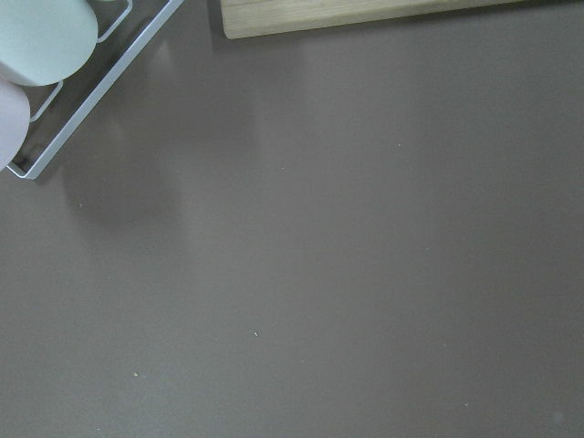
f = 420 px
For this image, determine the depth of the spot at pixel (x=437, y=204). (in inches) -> 14.1in
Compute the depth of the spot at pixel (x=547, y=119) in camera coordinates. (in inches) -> 13.9in
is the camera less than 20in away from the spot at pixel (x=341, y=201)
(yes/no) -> yes
